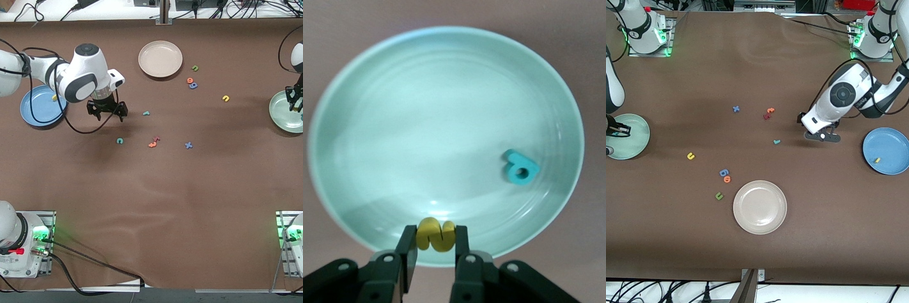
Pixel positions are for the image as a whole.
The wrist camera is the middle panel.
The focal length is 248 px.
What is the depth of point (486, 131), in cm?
19.3
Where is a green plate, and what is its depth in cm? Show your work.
Location: (375, 123)
Opposite edges: (309, 133), (583, 147)
Size in pixels = sqrt((583 - 309)^2 + (147 - 133)^2) = 274 px
Actual size ≈ 19.0 cm
Distance = focal length * actual size / size in pixels = 248 * 19.0 / 274 = 17.2 cm
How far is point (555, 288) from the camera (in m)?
0.097
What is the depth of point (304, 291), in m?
0.095
